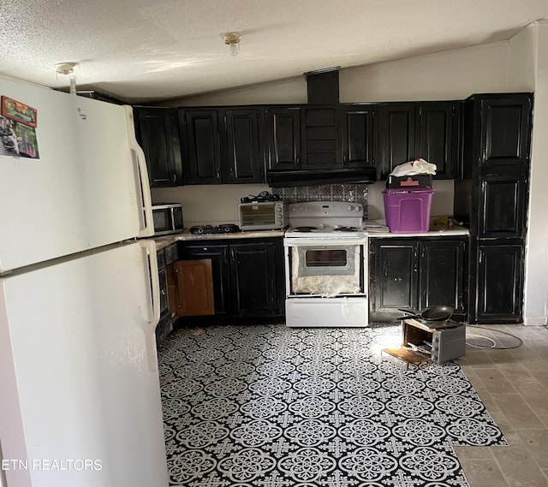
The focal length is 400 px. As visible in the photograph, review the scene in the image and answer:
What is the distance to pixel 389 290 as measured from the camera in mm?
3789

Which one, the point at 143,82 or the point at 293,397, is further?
the point at 143,82

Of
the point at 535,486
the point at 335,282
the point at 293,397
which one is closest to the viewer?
the point at 535,486

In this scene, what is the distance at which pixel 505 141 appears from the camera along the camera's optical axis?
352 centimetres

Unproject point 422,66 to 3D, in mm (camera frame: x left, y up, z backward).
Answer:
(-1509, 1801, -4051)

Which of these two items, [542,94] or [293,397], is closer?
[293,397]

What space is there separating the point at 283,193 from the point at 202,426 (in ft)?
8.56

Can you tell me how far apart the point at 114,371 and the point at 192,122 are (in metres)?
3.11

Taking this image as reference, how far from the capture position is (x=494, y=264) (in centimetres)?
367

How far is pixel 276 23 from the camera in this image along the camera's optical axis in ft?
8.04

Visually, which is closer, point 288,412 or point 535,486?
point 535,486

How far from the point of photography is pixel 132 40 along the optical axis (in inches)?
92.5

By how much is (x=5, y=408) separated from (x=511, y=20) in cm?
409

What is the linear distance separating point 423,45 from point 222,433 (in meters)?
3.54

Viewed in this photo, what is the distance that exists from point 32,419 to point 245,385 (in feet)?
6.45

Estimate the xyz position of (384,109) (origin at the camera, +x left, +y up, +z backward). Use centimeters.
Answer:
(-107, 128, -383)

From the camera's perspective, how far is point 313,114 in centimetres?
390

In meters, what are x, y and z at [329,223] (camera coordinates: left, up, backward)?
(-0.59, 0.21, -4.26)

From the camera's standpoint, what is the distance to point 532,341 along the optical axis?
131 inches

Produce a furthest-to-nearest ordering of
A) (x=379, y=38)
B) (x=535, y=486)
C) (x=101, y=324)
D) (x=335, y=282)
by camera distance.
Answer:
(x=335, y=282) > (x=379, y=38) > (x=535, y=486) > (x=101, y=324)

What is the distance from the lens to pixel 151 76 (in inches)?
125

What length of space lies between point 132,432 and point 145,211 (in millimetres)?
797

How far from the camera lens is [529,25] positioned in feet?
11.3
